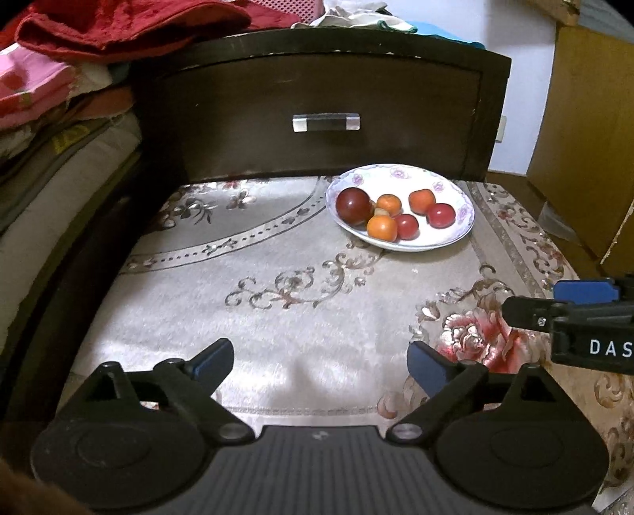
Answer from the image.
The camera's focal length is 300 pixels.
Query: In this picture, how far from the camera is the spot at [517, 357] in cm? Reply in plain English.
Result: I'd say 21.1 centimeters.
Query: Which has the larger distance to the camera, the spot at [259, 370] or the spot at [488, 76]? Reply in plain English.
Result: The spot at [488, 76].
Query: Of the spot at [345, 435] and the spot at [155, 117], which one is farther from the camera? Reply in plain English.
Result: The spot at [155, 117], I'd say.
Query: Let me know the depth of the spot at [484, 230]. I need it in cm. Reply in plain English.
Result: That's 33.5 centimeters.
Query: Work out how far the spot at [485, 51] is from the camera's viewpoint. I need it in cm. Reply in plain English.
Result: Around 26.5 centimeters.
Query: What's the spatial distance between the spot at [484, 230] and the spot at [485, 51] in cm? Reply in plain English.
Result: They're about 25.7 centimeters apart.
